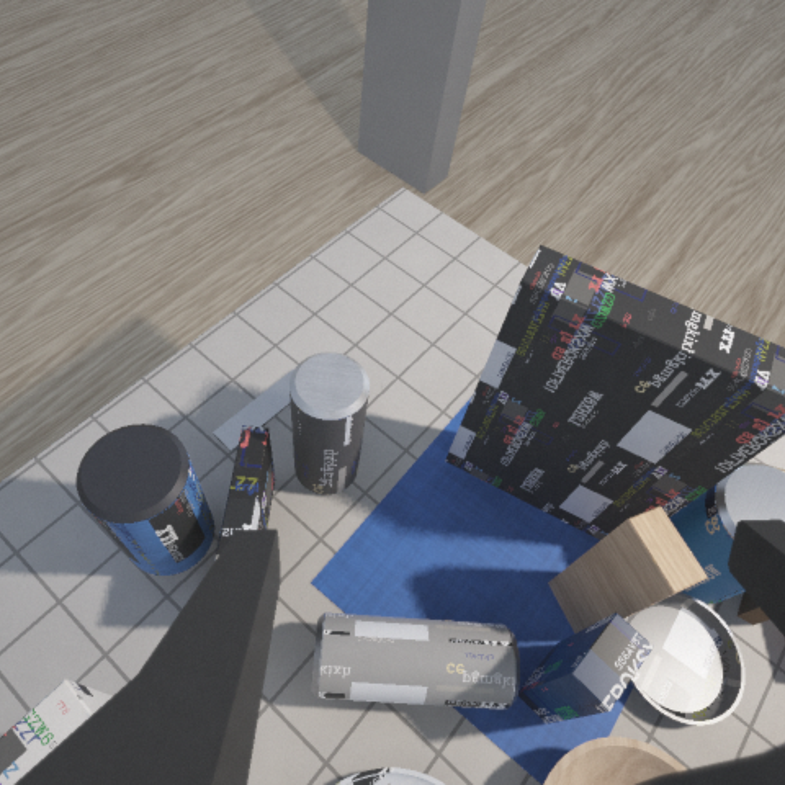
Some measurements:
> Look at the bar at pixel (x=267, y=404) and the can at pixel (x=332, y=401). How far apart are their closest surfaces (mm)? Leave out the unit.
40
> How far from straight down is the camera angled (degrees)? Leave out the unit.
32
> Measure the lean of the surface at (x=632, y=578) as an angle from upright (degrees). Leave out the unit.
0
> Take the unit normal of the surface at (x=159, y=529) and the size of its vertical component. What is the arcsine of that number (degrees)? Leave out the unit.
0
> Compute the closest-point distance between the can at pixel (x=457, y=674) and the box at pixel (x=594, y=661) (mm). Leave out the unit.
10
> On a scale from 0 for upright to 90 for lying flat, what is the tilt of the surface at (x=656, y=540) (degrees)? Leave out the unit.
90
